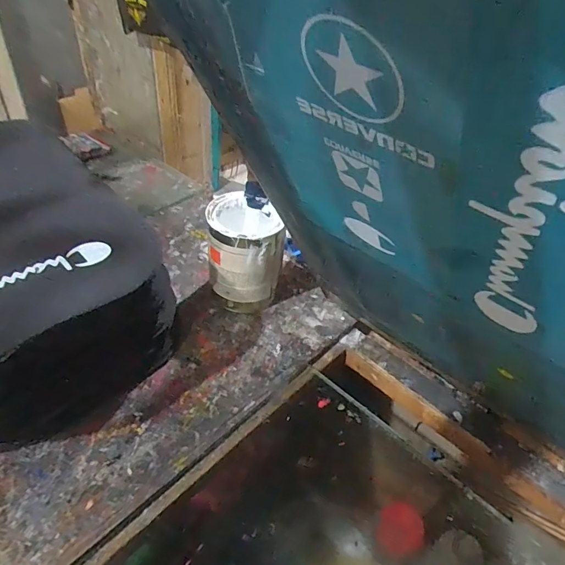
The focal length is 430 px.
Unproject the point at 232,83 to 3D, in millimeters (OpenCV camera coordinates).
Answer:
(-28, -112, 243)

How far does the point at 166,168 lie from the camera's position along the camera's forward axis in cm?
91.1

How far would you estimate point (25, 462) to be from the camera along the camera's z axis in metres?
0.455

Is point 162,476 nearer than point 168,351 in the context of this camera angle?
Yes

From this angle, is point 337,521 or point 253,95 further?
point 337,521

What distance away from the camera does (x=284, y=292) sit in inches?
26.58

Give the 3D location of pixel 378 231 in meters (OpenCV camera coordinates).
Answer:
(0.064, -0.034, 0.285)

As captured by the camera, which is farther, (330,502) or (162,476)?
(330,502)

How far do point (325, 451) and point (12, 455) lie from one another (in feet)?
1.968

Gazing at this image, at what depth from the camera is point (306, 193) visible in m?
0.310

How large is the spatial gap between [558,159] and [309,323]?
50.8 centimetres

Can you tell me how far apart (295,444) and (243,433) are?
1.300 ft

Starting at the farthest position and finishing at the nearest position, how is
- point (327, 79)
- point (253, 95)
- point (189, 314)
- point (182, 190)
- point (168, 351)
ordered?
point (182, 190), point (189, 314), point (168, 351), point (253, 95), point (327, 79)

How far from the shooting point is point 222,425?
0.510 metres

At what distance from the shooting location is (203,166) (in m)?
1.022

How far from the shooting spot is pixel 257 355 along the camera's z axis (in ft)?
1.917

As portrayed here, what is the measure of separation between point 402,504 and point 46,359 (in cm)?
80.4

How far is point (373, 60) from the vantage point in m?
0.152

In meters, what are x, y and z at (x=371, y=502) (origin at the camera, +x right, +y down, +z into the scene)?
(0.189, 0.465, 0.912)

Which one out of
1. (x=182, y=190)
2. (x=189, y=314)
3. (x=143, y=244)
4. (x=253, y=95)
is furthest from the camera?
(x=182, y=190)

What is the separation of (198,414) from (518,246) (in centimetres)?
42.2

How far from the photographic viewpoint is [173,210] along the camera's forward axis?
31.66 inches

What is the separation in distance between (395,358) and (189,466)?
0.299 m
